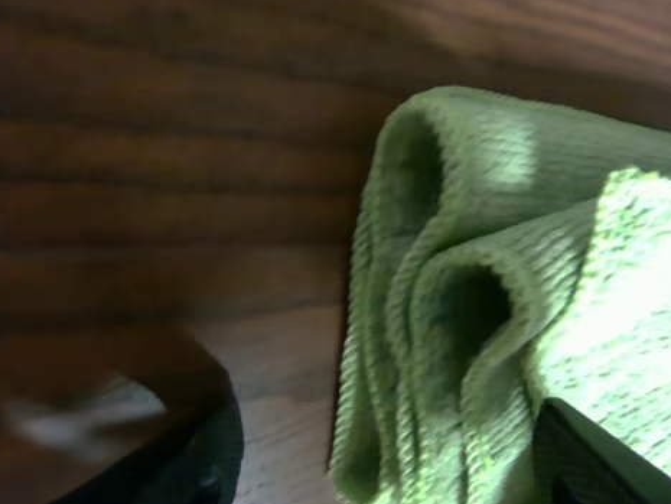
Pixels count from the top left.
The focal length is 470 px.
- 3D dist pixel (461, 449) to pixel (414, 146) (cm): 6.3
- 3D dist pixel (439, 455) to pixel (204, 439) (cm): 4.6
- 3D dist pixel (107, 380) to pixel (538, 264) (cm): 8.1
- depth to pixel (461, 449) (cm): 9.3
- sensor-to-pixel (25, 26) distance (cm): 7.4
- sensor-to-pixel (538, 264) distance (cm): 8.2
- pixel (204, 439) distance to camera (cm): 8.0
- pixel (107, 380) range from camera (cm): 8.8
